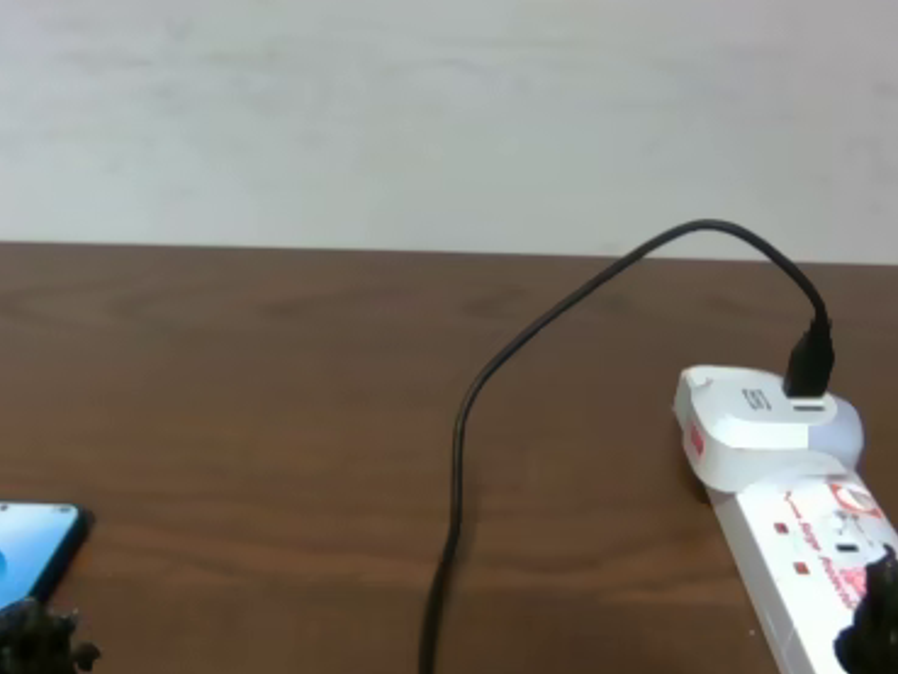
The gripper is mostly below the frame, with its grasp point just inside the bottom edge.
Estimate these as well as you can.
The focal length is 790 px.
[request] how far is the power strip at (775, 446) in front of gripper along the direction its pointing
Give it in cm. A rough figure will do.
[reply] 21
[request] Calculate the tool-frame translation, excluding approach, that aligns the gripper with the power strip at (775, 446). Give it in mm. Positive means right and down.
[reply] 139, 92
